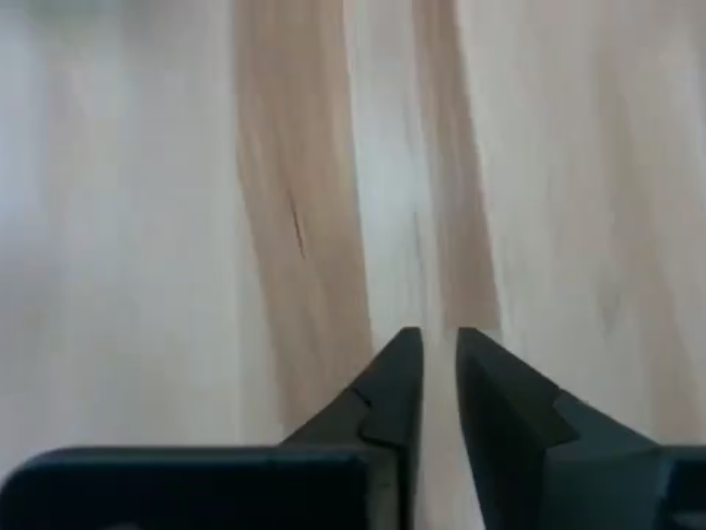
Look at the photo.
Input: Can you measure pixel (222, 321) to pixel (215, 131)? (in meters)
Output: roughly 0.067 m
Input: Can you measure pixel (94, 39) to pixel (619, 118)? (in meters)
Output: roughly 0.194 m
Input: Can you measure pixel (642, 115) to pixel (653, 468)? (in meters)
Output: roughly 0.164 m
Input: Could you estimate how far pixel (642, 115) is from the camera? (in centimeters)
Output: Looks like 16.1 cm.
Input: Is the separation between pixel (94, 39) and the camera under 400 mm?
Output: Yes.
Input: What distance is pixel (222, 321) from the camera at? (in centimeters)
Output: It's 16.0 cm away.
